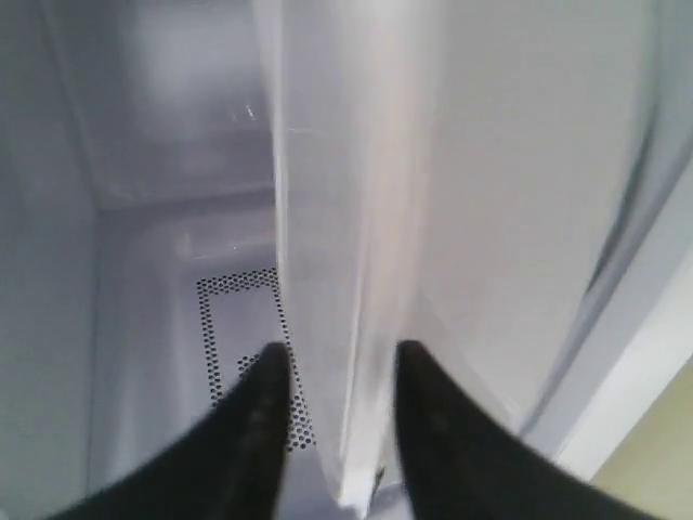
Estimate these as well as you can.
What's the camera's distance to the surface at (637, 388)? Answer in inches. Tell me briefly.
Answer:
5.8 inches or so.
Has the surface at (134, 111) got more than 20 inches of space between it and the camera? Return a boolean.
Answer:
false
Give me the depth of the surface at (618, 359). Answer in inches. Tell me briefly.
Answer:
About 5.7 inches from the camera.
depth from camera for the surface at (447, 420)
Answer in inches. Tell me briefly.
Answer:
Close to 3.3 inches.
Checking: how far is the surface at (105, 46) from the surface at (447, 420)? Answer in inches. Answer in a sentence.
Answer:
They're about 12.4 inches apart.
